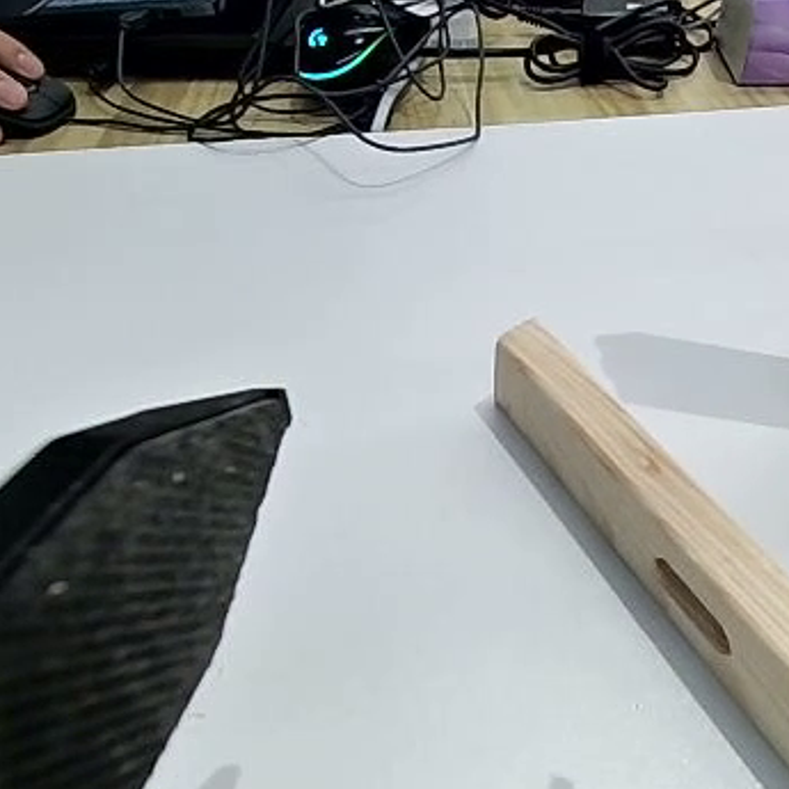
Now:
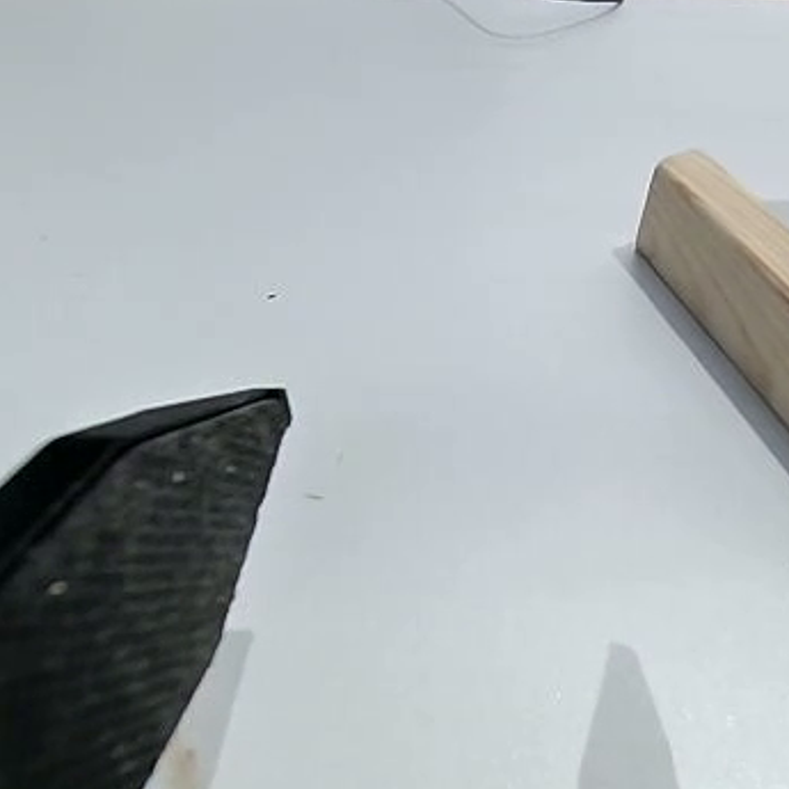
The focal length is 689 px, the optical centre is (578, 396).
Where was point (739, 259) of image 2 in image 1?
[570, 428]
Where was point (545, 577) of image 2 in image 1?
[419, 755]
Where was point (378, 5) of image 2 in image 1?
[239, 165]
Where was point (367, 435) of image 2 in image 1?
[250, 637]
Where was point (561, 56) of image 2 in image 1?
[421, 203]
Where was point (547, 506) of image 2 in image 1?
[419, 683]
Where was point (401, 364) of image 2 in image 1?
[279, 556]
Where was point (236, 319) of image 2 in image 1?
hidden
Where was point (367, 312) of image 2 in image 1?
hidden
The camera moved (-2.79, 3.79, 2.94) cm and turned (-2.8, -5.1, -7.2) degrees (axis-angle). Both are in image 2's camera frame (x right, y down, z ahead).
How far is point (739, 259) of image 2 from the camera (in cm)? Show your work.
In image 1: (570, 428)
Lens distortion: small
Corrected for the turn = (570, 428) rotated by (2.8, 5.1, 7.2) degrees = (629, 397)
Parallax in y = 397 - 259 = 138 px
Pixels from centre = 397 - 396 = 1 px
Depth = (focal length * move down - pixels from centre * move ahead) / parallax = (689 * 3.79 - 1 * 2.94) / 138 = (2611.31 - 2.94) / 138 = 2608.37 / 138 = 18.9 cm
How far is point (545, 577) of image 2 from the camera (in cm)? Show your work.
In image 1: (419, 755)
Lens distortion: small
Corrected for the turn = (419, 755) rotated by (2.8, 5.1, 7.2) degrees = (446, 689)
Parallax in y = 689 - 577 = 112 px
Pixels from centre = 689 - 396 = 293 px
Depth = (focal length * move down - pixels from centre * move ahead) / parallax = (689 * 3.79 - 293 * 2.94) / 112 = (2611.31 - 861.42) / 112 = 1749.89 / 112 = 15.6 cm
